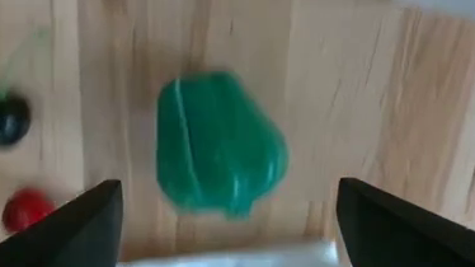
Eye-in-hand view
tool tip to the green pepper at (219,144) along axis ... 1.6 inches.
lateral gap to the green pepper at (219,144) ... Left by 0.1 inches.
